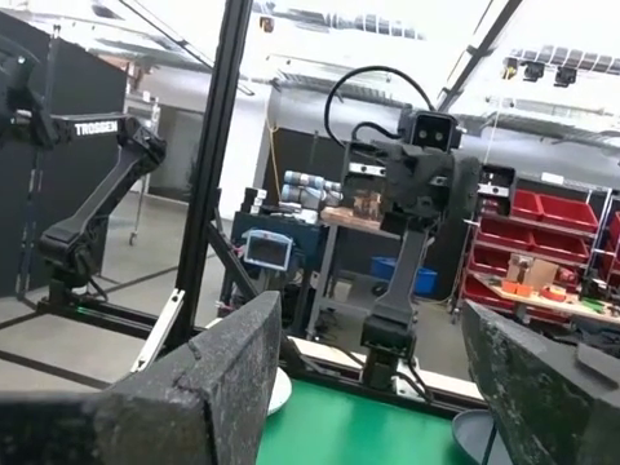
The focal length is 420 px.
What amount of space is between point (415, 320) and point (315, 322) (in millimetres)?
2273

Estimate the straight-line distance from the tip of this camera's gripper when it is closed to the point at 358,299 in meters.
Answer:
3.107

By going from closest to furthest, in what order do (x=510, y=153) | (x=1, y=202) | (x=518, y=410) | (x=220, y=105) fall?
(x=518, y=410) < (x=220, y=105) < (x=1, y=202) < (x=510, y=153)

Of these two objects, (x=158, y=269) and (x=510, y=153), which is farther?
(x=510, y=153)

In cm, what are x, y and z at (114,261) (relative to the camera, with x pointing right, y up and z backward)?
(-178.0, -26.5, -385.8)

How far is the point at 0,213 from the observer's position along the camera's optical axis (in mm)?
2604

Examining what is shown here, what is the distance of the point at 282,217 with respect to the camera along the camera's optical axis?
276.6 centimetres

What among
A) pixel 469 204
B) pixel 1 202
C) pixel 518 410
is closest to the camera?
pixel 518 410

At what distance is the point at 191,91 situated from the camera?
4896 millimetres

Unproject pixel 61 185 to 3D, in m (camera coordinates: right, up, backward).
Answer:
(-1.708, 0.324, -2.919)

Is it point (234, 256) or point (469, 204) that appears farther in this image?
point (234, 256)

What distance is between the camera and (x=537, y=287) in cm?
288.1

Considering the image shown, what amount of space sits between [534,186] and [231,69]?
4.058 m

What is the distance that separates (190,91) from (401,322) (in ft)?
15.839

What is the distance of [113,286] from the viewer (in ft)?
10.957

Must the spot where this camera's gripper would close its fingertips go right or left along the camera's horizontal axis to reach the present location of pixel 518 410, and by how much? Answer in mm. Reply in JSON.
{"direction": "right", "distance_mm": 25}

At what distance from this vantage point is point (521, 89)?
4162 mm

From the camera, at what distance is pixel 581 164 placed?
14.896 feet

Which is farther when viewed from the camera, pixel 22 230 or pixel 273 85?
pixel 273 85

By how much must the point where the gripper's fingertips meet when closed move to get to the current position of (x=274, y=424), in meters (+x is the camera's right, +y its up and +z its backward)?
(-0.062, -0.241, -0.458)

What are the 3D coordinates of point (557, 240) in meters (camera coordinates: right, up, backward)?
(2.223, -0.075, -3.660)

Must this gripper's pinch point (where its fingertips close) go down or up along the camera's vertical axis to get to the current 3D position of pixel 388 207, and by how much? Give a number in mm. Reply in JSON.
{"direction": "up", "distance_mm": 50}

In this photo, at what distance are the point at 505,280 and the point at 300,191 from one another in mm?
1610

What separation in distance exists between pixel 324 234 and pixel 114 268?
6.754 ft

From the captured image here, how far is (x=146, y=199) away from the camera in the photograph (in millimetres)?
4996

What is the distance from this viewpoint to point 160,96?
492.3 cm

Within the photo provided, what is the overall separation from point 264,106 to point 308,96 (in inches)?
21.52
